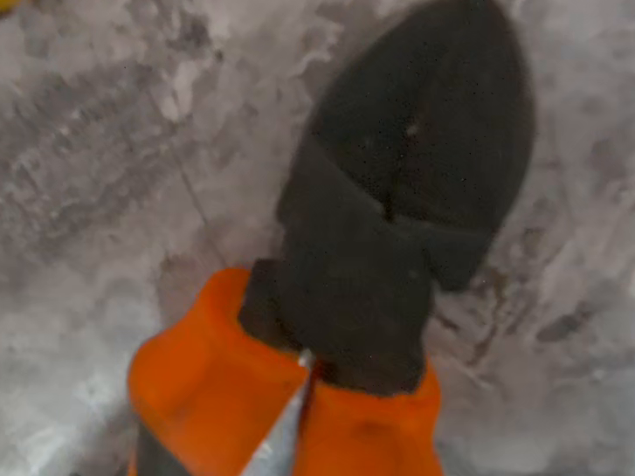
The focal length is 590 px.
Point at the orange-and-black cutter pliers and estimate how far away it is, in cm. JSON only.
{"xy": [406, 174], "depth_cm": 6.2}
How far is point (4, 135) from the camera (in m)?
0.082
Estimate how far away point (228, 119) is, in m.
0.075
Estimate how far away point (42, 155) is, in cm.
8.2
